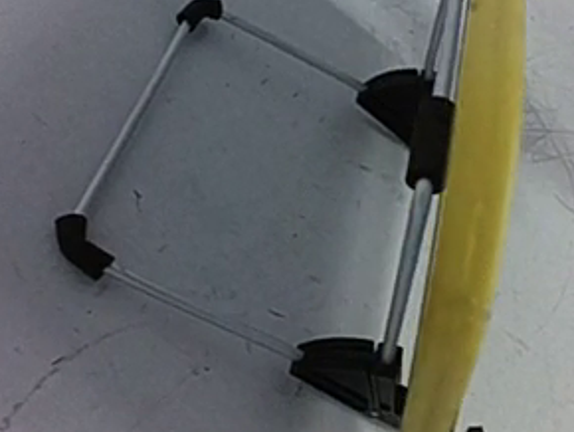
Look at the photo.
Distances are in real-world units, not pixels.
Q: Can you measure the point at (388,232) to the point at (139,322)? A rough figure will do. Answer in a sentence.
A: In the real scene, the point at (388,232) and the point at (139,322) are separated by 14 cm, point to point.
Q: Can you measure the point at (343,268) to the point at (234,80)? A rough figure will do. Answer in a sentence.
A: In the real scene, the point at (343,268) and the point at (234,80) are separated by 10 cm, point to point.
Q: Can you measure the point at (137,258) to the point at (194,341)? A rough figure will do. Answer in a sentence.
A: In the real scene, the point at (137,258) and the point at (194,341) are separated by 4 cm, point to point.
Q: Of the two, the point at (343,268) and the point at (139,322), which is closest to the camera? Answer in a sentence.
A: Of the two, the point at (343,268) and the point at (139,322), the one nearest the camera is the point at (139,322).
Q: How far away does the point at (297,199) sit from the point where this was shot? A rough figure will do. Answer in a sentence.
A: Looking through the camera, the point at (297,199) is about 31 cm away.
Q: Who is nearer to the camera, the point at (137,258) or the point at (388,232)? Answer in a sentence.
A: Out of the point at (137,258) and the point at (388,232), closest to the camera is the point at (137,258).
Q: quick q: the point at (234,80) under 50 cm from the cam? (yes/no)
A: yes
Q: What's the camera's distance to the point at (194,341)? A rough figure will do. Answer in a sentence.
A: In this image, the depth of the point at (194,341) is roughly 25 cm.
